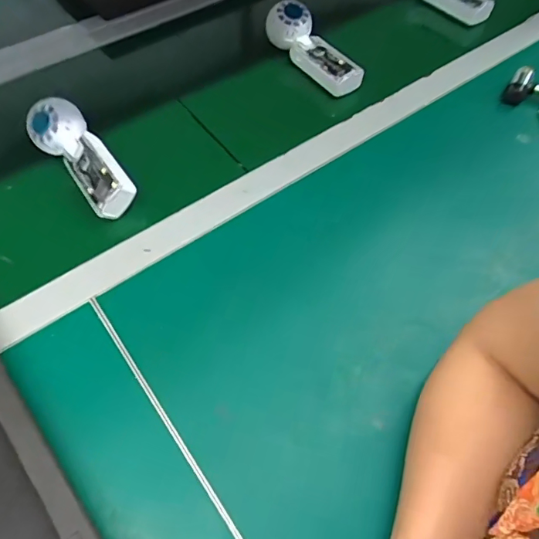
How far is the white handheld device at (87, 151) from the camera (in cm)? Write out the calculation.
Opposite edges: (33, 104), (127, 209)
Real size: about 15.8 cm
Size in pixels = sqrt((127 - 33)^2 + (209 - 104)^2) = 141 px
Focal length: about 460 px
Distance from the camera = focal length * real size / size in pixels = 460 * 15.8 / 141 = 51.5 cm
